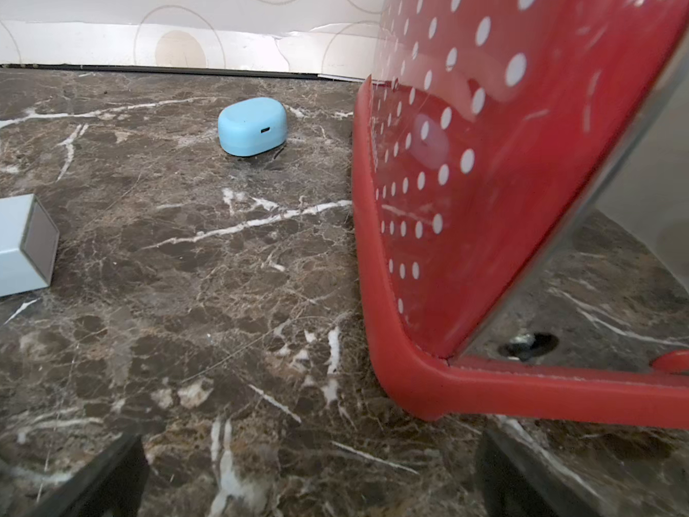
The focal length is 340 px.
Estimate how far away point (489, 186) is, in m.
0.09
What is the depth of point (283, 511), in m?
0.14
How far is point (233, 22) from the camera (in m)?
0.40
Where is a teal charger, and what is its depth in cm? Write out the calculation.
Position in the image: (252, 130)
Opposite edges: (218, 135), (286, 119)
Size in the image = √((286 - 218)² + (135 - 119)²) = 70 px
Physical size ≈ 5.5 cm
Depth = focal length × physical size / size in the image = 340 × 5.5 / 70 = 26.7 cm
